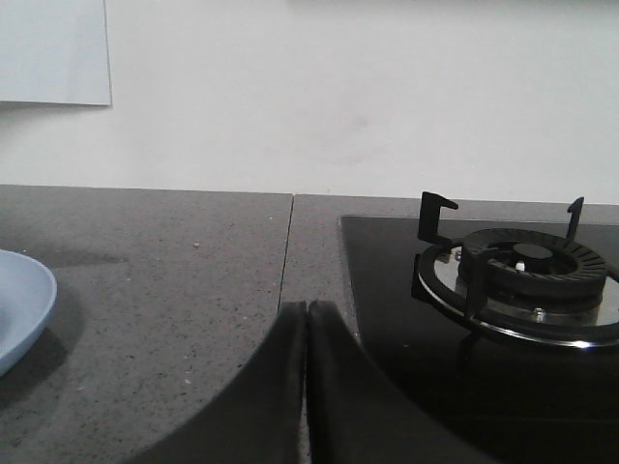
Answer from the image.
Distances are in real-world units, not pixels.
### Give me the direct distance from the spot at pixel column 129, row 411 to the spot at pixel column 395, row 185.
47.4 centimeters

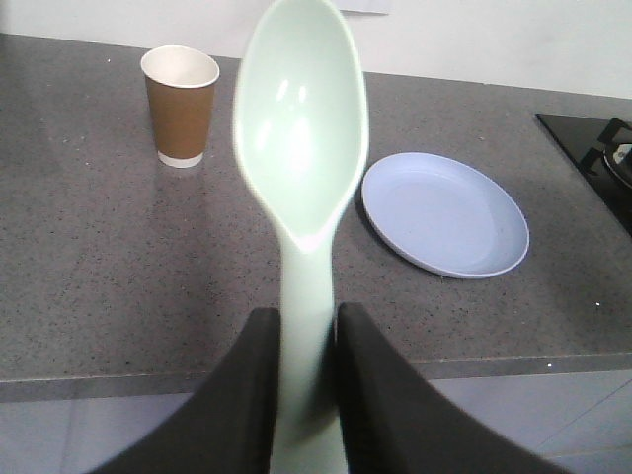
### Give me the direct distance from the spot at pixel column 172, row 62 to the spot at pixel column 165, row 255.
24.3 centimeters

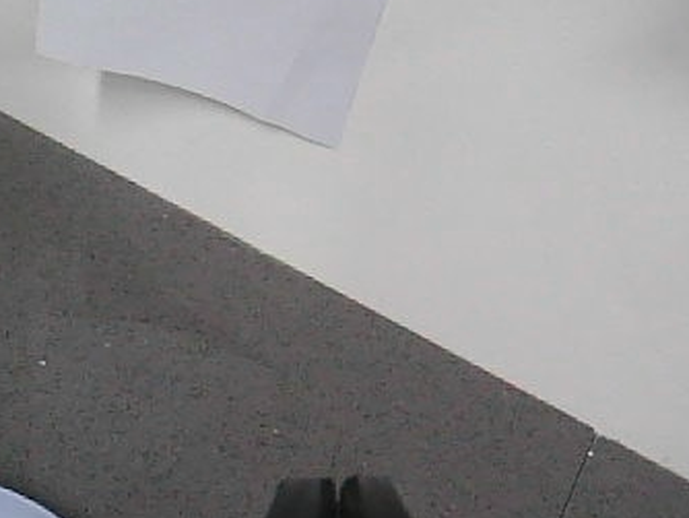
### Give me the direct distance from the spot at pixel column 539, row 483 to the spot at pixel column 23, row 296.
36.3 centimeters

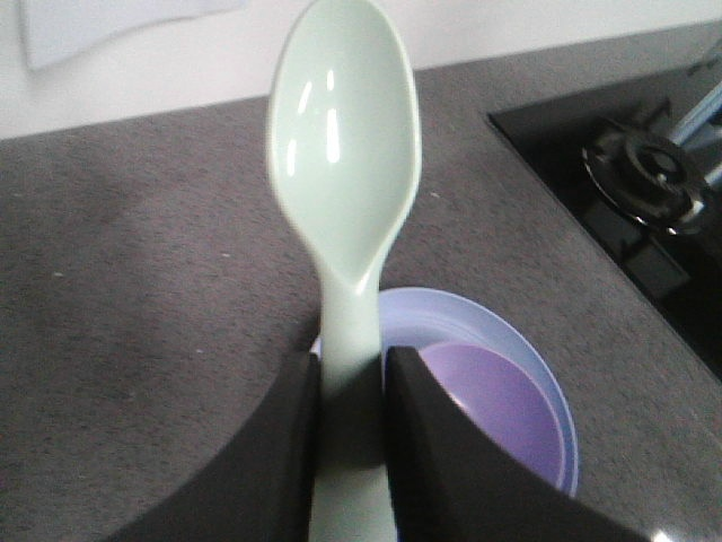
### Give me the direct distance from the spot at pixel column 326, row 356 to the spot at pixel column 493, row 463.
4.7 centimeters

